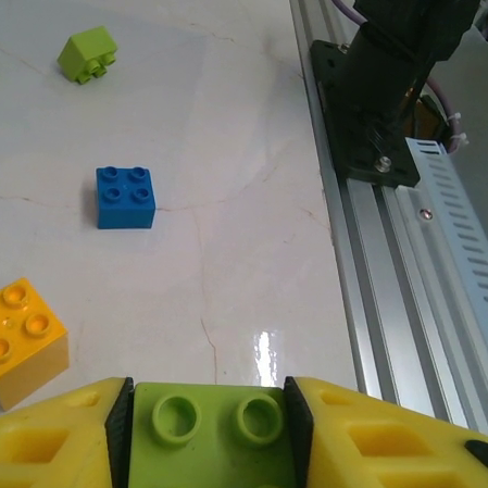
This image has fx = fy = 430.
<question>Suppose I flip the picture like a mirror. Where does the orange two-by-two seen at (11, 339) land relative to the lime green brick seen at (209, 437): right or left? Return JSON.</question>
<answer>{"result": "right"}</answer>
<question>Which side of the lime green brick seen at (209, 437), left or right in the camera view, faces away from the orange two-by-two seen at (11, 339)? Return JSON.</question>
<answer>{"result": "right"}</answer>
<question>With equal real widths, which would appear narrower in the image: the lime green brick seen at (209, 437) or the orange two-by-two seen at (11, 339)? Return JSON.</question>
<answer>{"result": "the orange two-by-two"}</answer>
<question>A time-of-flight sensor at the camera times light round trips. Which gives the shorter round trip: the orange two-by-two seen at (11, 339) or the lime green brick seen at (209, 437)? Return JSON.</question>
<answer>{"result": "the lime green brick"}</answer>
